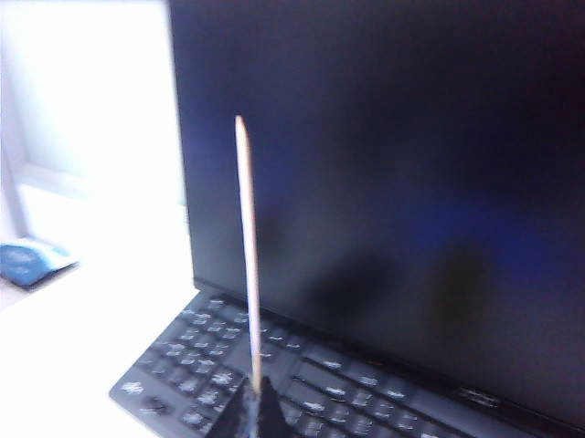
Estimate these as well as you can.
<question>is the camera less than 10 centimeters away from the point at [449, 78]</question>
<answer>No</answer>
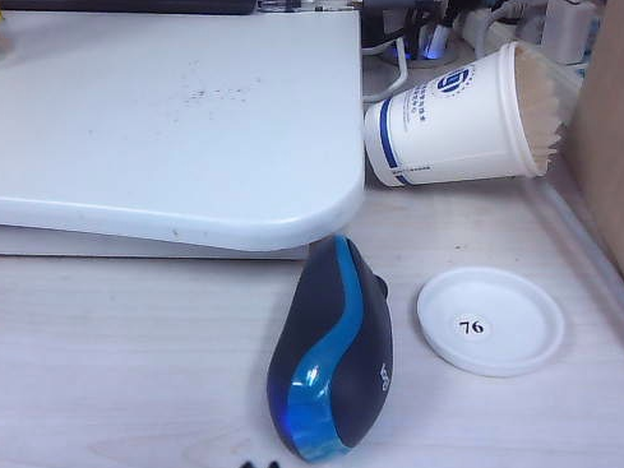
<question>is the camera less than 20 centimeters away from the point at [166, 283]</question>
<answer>No</answer>
